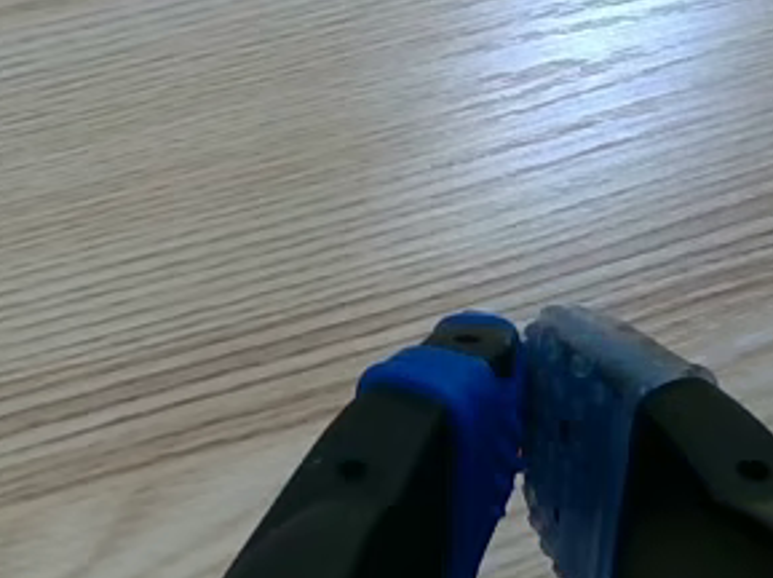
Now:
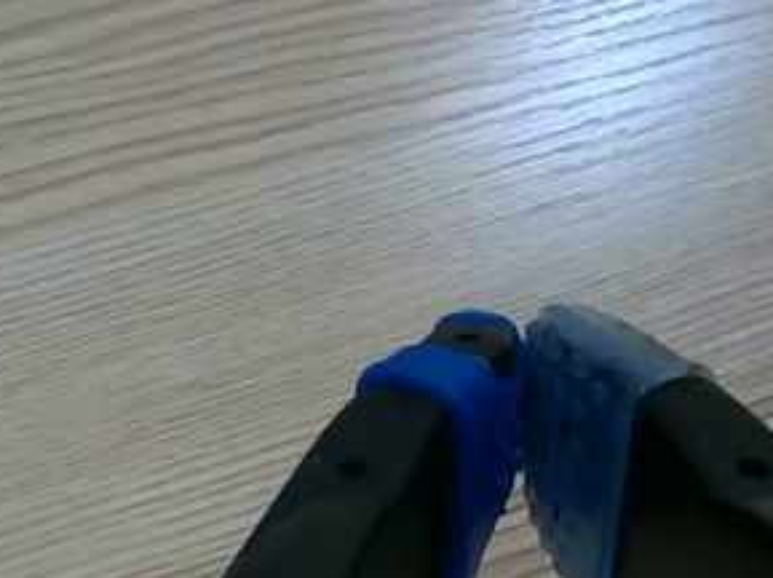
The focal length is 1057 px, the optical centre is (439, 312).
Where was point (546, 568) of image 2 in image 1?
hidden
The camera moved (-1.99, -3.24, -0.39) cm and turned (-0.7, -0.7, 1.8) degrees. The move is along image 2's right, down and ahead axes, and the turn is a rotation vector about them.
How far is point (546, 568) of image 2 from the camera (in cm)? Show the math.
In image 1: hidden, so can't triangulate
Depth by eye ≈ 17.7 cm
